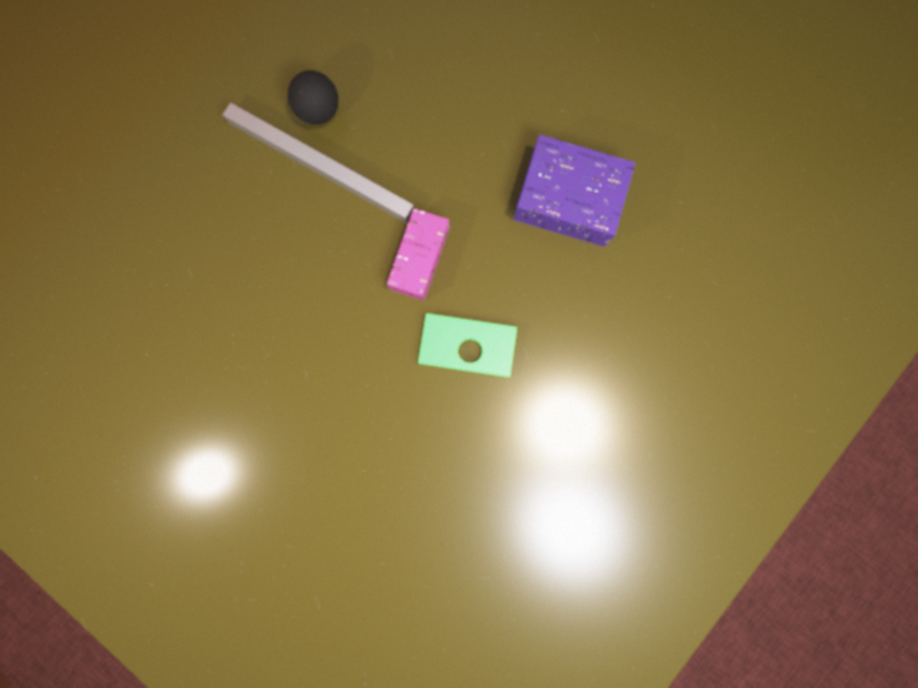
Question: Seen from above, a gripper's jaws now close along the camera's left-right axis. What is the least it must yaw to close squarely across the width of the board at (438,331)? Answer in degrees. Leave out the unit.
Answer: 81

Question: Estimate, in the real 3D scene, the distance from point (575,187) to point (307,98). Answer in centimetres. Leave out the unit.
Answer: 30.9

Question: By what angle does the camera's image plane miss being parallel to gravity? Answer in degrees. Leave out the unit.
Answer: 83

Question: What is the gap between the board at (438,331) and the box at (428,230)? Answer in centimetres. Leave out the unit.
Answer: 1.7

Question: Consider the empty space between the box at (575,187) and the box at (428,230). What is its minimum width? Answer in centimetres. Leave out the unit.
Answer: 7.5

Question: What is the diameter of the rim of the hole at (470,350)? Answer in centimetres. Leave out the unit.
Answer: 2.8

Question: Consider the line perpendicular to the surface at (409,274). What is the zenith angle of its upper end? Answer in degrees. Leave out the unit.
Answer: 0

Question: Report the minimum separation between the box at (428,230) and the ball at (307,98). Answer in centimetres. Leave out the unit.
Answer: 14.6

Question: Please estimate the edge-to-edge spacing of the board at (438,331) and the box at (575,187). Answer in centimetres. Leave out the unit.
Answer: 12.2

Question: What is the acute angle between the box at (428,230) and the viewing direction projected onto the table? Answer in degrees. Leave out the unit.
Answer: 19

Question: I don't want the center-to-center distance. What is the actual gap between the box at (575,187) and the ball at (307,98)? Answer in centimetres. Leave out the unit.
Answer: 23.0

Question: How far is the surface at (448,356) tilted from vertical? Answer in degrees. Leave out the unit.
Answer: 90

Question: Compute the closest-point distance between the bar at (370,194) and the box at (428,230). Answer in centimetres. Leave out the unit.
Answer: 0.5

